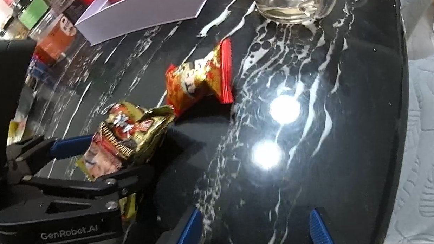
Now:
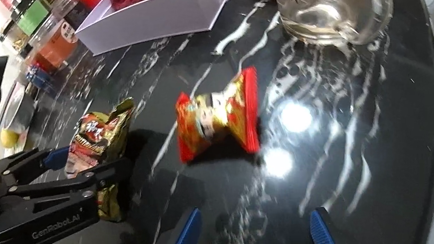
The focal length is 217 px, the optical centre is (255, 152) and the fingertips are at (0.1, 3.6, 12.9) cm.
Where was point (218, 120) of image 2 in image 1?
[198, 77]
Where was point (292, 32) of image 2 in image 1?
[266, 15]
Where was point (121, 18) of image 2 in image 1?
[118, 10]
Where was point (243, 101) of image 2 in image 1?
[219, 63]
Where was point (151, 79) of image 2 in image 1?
[145, 60]
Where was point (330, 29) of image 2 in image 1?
[297, 10]
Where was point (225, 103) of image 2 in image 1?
[205, 65]
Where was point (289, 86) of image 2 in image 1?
[260, 57]
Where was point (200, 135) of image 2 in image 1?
[184, 92]
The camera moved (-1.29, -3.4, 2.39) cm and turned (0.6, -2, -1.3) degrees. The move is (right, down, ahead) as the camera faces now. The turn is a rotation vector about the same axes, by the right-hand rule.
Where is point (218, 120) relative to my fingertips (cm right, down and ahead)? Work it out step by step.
Same point in image 1: (198, 77)
Lens distortion: too large to triangulate
Estimated depth ≈ 12.2 cm
Right of the camera = (x - centre x) * depth / focal length = (218 - 255) * 12.2 / 217 = -2.1 cm
Down from the camera = (y - centre y) * depth / focal length = (120 - 152) * 12.2 / 217 = -1.8 cm
From the fingertips = (right, down, depth) - fingertips = (-2.1, -1.8, 12.2) - (0.1, 3.6, 12.9) = (-2.2, -5.4, -0.7) cm
Between the fingers? no
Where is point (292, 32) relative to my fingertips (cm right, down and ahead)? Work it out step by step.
Same point in image 1: (266, 15)
Lens distortion: too large to triangulate
Estimated depth ≈ 17.5 cm
Right of the camera ≈ 3.3 cm
Down from the camera ≈ -11.0 cm
From the fingertips = (right, down, depth) - fingertips = (3.3, -11.0, 17.5) - (0.1, 3.6, 12.9) = (3.2, -14.6, 4.6) cm
Between the fingers? no
